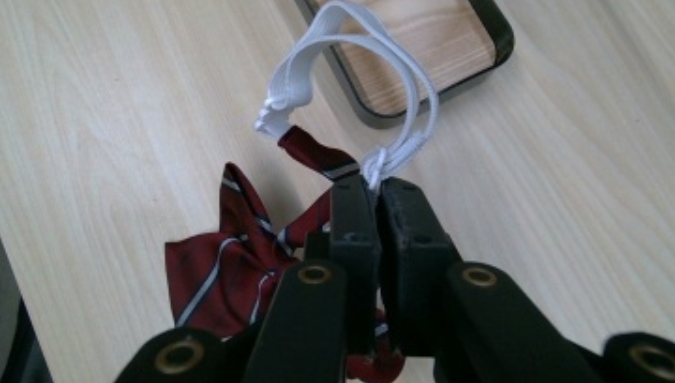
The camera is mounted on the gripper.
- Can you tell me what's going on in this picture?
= A black robotic gripper is holding a white elastic strap attached to a dark red striped piece of fabric, with a dark-rimmed wood-patterned object nearby.
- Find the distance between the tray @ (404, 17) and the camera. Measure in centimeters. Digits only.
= 25.3
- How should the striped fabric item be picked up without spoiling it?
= Grip it gently and lift slowly so the soft fabric doesn't crease or snag and its strap isn't overstretched.
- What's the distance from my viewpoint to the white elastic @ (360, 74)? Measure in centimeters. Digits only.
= 25.0
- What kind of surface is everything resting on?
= It is a pale tabletop with a light wood grain.
